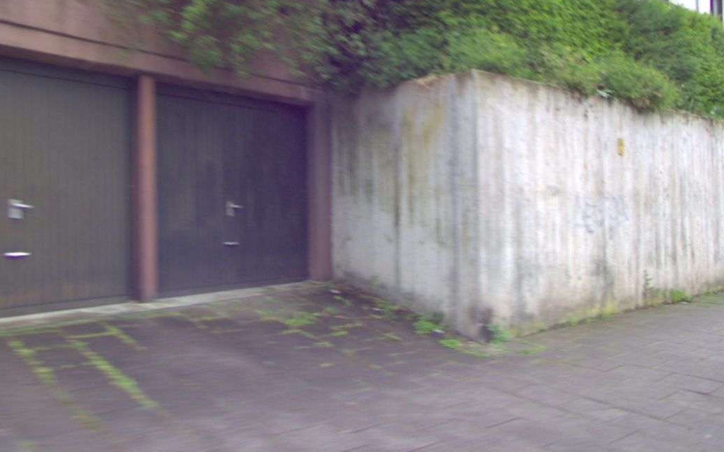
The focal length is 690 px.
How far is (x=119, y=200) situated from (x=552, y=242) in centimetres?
469

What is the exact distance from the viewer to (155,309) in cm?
661

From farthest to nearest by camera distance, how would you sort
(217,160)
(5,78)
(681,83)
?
(681,83)
(217,160)
(5,78)

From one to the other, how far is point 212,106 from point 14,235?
2.70 metres

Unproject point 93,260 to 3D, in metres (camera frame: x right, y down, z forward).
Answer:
(-2.63, 0.32, 6.67)

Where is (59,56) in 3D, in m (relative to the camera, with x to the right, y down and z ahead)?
(-2.77, -1.50, 6.15)

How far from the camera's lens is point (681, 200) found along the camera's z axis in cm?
1026

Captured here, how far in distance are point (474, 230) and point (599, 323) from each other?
7.56ft

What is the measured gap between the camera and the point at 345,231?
897 cm

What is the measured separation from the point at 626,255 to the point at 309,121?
4.41 meters

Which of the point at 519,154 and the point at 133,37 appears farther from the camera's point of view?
the point at 519,154

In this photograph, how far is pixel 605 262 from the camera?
868cm

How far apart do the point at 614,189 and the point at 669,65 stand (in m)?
3.30

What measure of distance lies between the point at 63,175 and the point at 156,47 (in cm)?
156

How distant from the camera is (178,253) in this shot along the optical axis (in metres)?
7.48

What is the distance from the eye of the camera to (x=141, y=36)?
21.9 feet

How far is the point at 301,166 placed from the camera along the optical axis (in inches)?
357

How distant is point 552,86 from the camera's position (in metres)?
7.93

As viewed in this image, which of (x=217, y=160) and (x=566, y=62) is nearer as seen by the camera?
(x=217, y=160)

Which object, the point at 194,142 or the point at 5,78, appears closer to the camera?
the point at 5,78

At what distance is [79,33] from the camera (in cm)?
621

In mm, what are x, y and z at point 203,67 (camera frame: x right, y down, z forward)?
(-1637, -1565, 6994)

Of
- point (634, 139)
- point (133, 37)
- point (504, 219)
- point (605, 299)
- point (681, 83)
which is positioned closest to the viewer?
point (133, 37)
